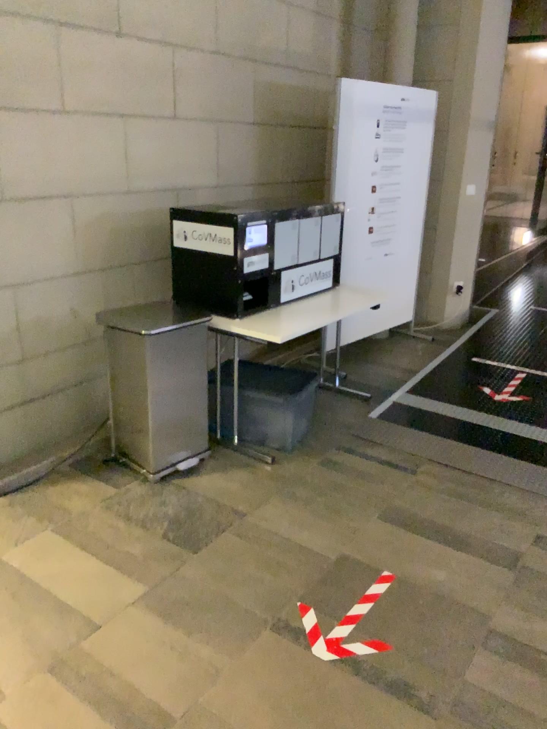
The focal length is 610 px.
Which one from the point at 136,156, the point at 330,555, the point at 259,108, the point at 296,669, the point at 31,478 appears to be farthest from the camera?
the point at 259,108

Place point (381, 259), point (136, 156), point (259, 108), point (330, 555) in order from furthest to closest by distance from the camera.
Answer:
point (381, 259), point (259, 108), point (136, 156), point (330, 555)

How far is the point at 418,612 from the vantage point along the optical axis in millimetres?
2131

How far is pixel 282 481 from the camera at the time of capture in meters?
2.96

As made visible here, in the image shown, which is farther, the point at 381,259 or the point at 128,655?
the point at 381,259

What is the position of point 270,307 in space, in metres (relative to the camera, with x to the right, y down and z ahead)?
(-0.01, -0.26, 3.24)

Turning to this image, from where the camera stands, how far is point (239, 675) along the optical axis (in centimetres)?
187

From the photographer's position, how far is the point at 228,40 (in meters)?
3.80

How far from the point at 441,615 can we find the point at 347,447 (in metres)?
1.27

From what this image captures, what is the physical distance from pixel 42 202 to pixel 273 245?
1158 millimetres

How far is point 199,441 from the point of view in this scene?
3229 mm

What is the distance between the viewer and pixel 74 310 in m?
3.24

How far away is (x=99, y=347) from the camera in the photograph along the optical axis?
11.2 ft

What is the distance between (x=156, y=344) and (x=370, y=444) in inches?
52.6

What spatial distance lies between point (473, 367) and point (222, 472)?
6.99 feet

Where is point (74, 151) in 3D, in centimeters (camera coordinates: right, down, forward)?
(-99, -102, 304)

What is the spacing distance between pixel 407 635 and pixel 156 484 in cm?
136

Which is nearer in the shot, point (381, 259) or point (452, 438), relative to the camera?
point (452, 438)

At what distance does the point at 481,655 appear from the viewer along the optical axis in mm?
1964

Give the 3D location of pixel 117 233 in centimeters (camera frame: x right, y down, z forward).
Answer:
(-87, -68, 339)

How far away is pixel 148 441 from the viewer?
287cm

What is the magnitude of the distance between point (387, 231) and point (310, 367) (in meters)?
1.28

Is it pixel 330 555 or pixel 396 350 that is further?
pixel 396 350
